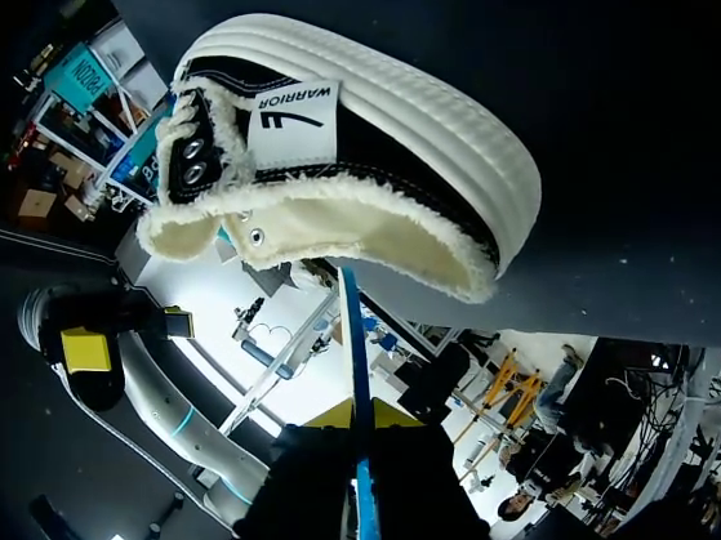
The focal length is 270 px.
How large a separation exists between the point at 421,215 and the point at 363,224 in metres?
0.07

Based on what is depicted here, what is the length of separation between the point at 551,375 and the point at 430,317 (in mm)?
2629

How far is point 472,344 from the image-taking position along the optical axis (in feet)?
9.79

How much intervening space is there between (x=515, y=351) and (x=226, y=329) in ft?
10.77

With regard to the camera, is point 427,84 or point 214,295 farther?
point 214,295

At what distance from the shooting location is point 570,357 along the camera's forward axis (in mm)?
1476

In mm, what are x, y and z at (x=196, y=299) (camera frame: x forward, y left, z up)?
(2807, 1959, -316)

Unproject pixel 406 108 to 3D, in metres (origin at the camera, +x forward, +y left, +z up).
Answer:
(0.080, -0.016, 0.056)

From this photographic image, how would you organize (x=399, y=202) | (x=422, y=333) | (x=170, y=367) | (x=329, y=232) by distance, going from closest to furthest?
(x=399, y=202), (x=329, y=232), (x=422, y=333), (x=170, y=367)

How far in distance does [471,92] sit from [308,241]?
0.370 ft

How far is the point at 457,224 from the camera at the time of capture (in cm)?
8.0

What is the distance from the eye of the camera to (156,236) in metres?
0.10

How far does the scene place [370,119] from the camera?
8.2cm

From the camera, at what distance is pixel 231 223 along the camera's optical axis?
15.7cm

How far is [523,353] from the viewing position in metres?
2.39

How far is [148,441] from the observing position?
68.97 inches

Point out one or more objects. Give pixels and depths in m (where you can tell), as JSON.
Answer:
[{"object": "shoe", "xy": [355, 161], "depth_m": 0.083}, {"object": "insole", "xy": [355, 355]}]

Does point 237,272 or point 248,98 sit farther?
point 237,272
